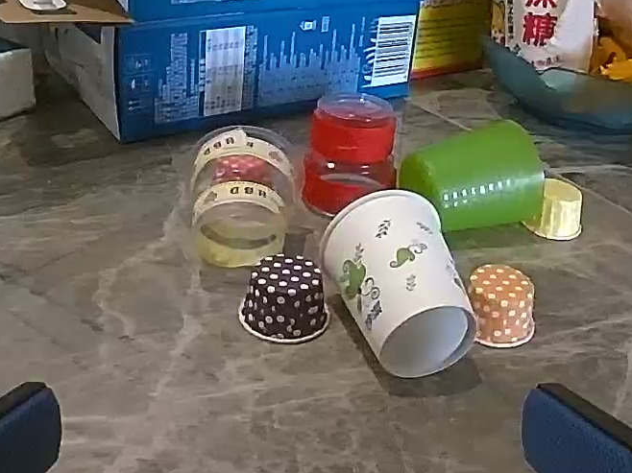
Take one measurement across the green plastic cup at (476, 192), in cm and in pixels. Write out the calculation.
Real size ≈ 6.6 cm
Endpoints: (457, 133), (488, 227)
Size in pixels = √((488 − 457)² + (227 − 133)²) = 99 px
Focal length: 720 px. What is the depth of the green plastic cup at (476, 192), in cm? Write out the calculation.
Distance from the camera = focal length × real size / size in pixels = 720 × 6.6 / 99 = 48.0 cm
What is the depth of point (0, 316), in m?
0.377
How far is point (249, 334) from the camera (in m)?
0.382
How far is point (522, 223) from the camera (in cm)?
49.9
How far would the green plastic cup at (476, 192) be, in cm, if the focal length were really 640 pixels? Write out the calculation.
Distance from the camera = focal length × real size / size in pixels = 640 × 6.6 / 99 = 42.7 cm
